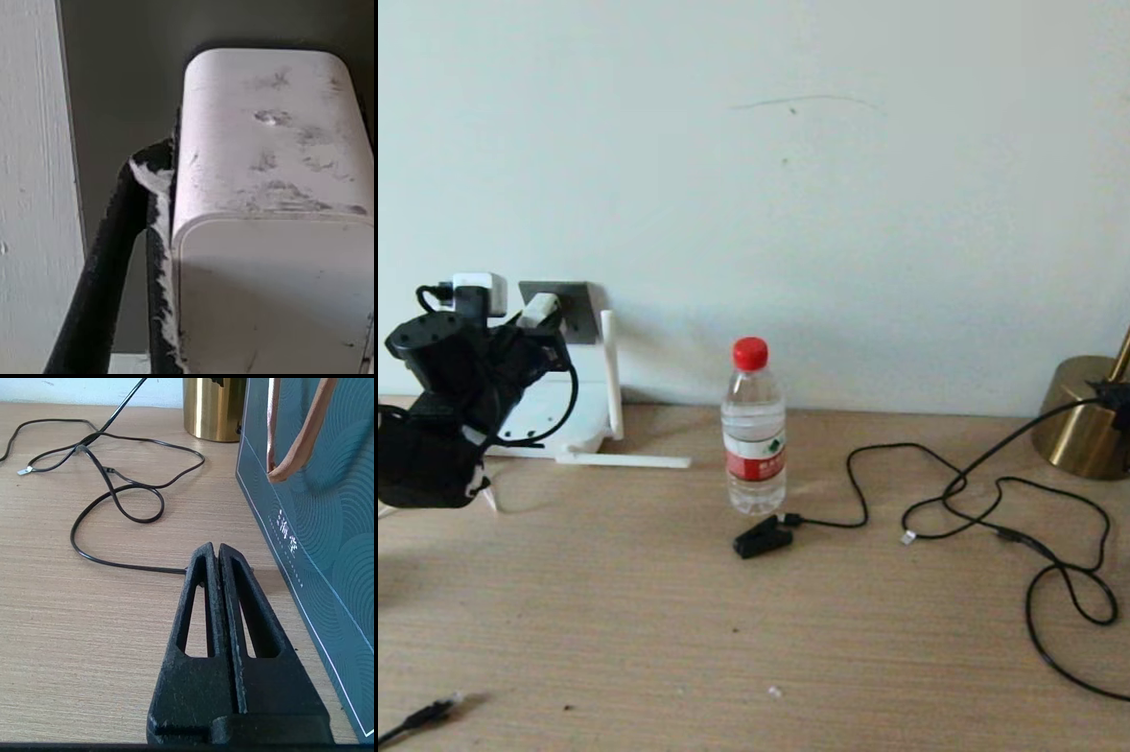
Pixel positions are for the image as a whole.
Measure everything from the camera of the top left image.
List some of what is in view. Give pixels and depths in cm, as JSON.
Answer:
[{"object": "adapter", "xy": [283, 286], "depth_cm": 10.1}]

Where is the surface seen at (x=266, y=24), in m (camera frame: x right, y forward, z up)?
(0.014, 0.135, 0.029)

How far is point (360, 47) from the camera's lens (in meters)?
0.137

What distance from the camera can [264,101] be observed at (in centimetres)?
12.0

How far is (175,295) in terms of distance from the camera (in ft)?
0.331

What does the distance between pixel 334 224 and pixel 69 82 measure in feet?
0.223

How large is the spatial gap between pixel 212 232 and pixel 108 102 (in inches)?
2.21

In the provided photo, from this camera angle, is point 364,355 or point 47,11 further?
point 47,11

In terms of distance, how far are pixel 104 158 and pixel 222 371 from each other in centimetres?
5.8

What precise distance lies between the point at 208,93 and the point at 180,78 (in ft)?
0.065

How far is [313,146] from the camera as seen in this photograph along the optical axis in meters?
0.109

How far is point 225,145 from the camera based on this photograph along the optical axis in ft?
0.361

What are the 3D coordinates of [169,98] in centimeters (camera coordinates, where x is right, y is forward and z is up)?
(-0.3, 14.4, 1.7)

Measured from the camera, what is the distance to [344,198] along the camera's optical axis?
9.9 cm

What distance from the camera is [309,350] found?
0.351ft

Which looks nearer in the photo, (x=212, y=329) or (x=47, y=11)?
(x=212, y=329)

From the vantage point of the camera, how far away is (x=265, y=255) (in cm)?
9.8
